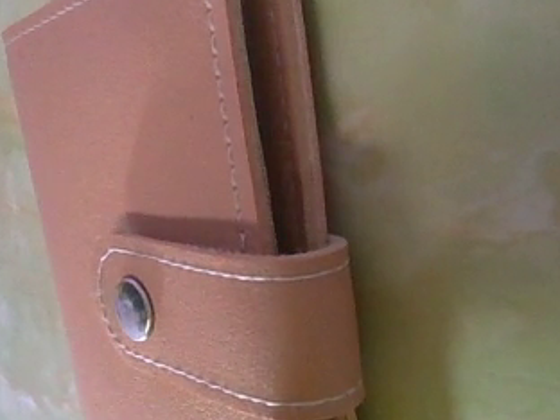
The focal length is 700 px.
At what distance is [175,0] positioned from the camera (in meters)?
0.095

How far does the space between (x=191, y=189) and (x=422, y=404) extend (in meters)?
0.044

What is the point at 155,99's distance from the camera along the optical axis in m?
0.102

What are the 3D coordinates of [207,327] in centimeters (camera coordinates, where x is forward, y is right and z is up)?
(9.6, -1.0, -1.6)

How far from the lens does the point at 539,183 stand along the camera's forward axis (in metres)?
0.075

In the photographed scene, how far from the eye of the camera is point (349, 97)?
9.3 centimetres

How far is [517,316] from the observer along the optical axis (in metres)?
0.081

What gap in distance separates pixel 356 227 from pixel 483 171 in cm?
2.3

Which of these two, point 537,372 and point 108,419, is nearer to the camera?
point 537,372

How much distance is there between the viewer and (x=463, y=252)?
85 mm

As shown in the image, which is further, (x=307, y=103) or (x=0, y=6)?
(x=0, y=6)

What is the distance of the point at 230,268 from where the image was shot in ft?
0.293

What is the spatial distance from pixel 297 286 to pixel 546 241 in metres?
0.029

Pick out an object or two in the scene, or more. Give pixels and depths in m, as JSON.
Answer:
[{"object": "card holder", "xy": [157, 108], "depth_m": 0.102}]

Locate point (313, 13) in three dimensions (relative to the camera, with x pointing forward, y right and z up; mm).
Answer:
(95, 5, 27)

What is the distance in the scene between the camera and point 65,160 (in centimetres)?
12.9

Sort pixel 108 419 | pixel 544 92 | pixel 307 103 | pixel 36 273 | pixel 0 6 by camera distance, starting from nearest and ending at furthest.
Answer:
pixel 544 92 → pixel 307 103 → pixel 108 419 → pixel 0 6 → pixel 36 273
